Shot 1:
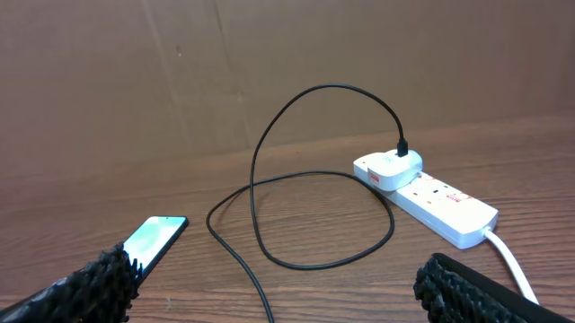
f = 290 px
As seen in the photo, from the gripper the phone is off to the left.
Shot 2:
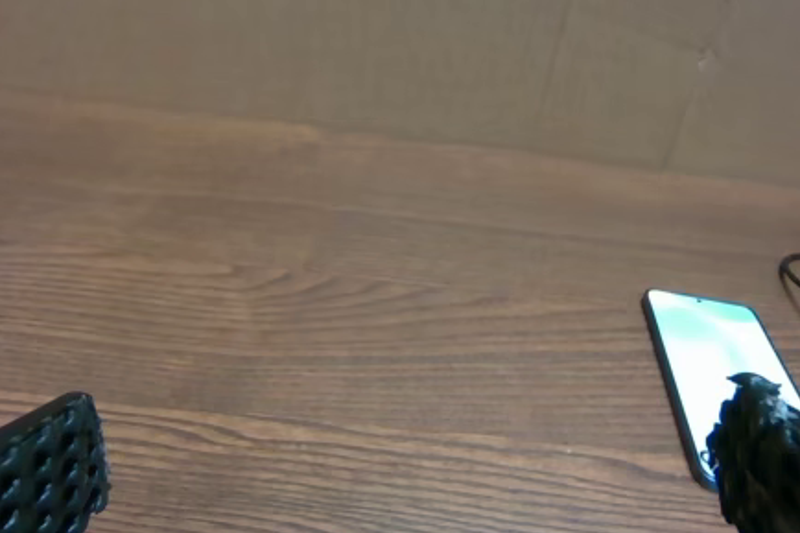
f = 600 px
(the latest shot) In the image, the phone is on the right.
